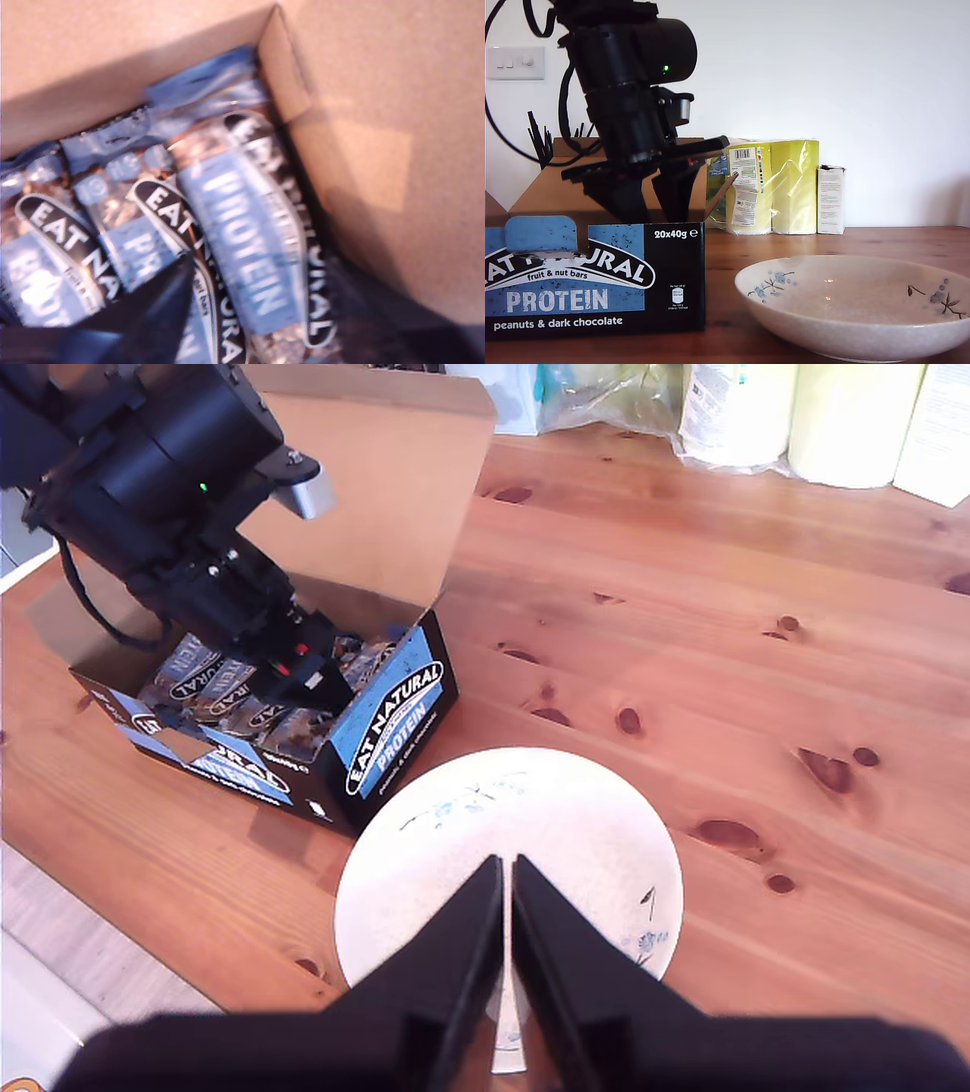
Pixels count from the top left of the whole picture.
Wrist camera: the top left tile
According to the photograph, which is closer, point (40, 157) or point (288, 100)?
point (288, 100)

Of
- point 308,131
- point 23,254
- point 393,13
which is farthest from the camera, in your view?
point 23,254

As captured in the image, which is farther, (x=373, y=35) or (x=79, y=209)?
(x=79, y=209)

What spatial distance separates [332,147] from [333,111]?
11 millimetres

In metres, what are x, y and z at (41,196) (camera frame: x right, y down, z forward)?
(-0.080, 0.004, 0.134)

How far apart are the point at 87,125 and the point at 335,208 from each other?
0.100 metres

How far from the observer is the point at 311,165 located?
0.119 m

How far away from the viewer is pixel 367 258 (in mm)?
112

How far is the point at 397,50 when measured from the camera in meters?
0.076

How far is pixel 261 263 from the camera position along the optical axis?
0.120 metres

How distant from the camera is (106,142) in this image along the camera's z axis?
0.454ft

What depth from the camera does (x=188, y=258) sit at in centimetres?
12.2

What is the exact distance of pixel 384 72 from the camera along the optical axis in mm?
80

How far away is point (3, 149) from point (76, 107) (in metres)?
0.035

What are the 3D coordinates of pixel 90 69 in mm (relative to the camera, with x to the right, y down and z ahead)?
(-39, -29, 85)

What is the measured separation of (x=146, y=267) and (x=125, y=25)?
0.298ft

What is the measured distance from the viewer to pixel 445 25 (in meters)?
0.069

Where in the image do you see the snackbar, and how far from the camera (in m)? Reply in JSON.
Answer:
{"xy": [242, 250], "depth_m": 0.121}
